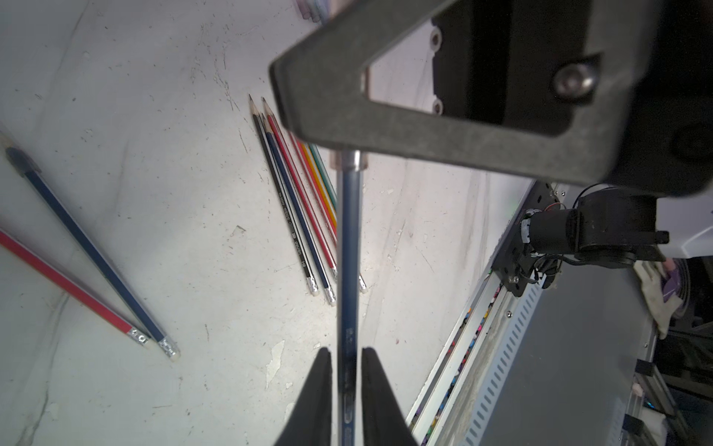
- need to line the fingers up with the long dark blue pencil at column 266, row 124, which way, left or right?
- Left.
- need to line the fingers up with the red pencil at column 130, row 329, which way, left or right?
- Left.
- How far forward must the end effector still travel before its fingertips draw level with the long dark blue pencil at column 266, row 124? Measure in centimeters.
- 18.7 cm.
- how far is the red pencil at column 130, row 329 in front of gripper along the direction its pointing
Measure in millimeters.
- 69 mm.
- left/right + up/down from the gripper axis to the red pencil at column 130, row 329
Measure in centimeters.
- Left 16.3 cm, then down 6.3 cm.
